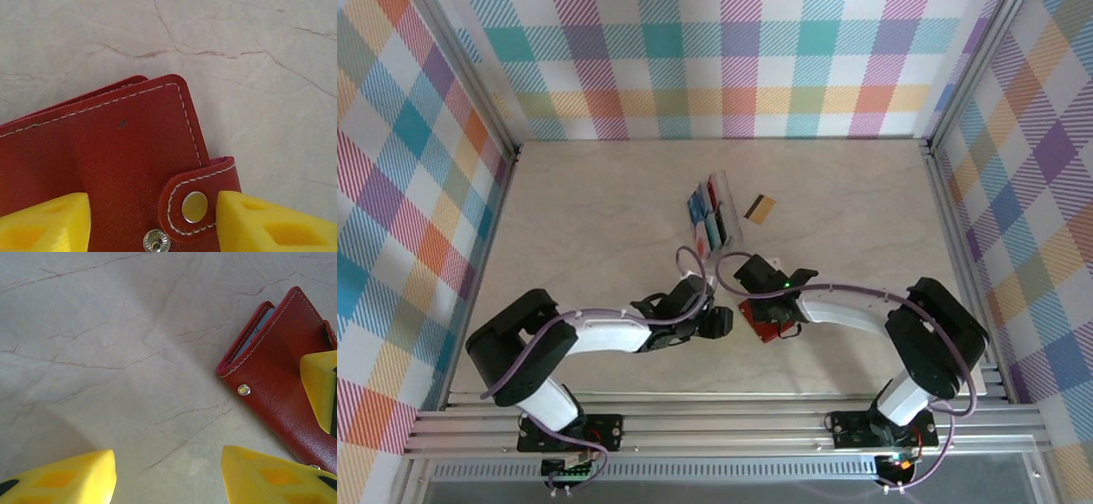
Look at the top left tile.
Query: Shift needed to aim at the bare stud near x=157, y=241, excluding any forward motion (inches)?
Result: 0.1 in to the right and 0.5 in down
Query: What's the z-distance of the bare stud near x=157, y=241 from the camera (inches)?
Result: 3.8 in
